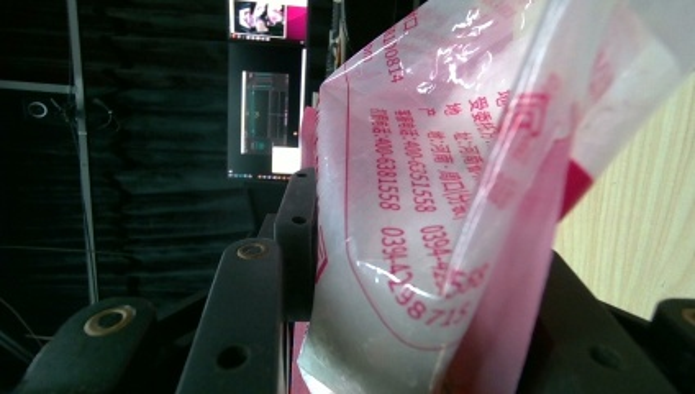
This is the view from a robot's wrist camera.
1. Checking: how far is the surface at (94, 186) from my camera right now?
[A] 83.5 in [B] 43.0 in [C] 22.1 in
[A]
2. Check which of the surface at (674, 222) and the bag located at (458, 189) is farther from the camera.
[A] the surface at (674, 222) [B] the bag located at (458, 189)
[A]
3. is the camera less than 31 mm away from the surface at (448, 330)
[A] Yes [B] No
[B]
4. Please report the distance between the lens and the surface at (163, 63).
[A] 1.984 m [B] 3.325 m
[A]
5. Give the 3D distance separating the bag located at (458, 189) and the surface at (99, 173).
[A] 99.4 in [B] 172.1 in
[A]
